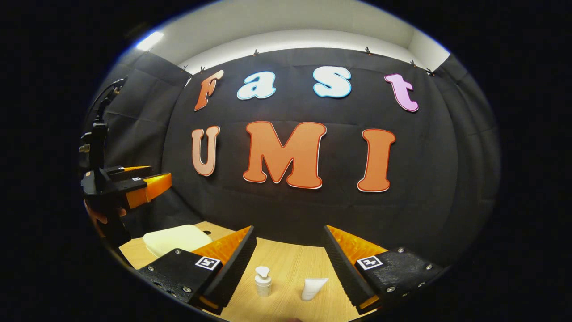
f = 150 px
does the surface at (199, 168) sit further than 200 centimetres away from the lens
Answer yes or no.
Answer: no
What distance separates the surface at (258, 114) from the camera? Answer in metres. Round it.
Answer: Maybe 0.58 metres.
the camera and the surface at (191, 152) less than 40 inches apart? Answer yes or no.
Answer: yes
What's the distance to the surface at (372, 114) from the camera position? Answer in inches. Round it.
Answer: 18 inches or so.
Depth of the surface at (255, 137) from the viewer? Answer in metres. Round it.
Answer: The camera is 0.58 metres from the surface at (255, 137).
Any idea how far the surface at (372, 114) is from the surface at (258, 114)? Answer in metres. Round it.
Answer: roughly 0.47 metres
